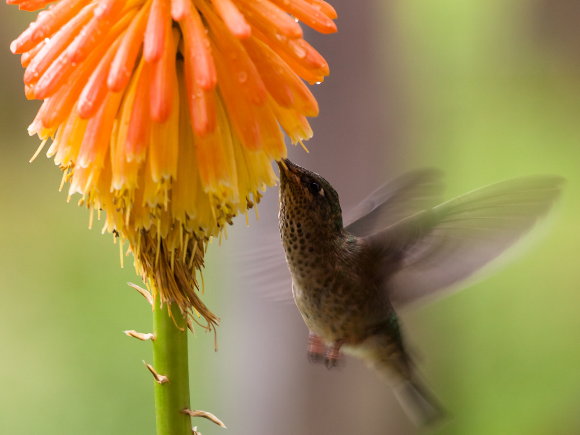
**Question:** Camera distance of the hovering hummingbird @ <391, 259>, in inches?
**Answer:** 8.4

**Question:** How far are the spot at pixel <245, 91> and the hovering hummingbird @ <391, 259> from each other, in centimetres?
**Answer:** 7.8

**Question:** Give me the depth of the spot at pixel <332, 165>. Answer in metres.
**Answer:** 0.284

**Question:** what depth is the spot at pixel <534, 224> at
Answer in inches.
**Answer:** 7.5

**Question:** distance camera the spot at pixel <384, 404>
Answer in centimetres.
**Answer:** 30.8

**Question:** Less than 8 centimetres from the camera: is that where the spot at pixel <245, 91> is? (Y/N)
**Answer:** N.

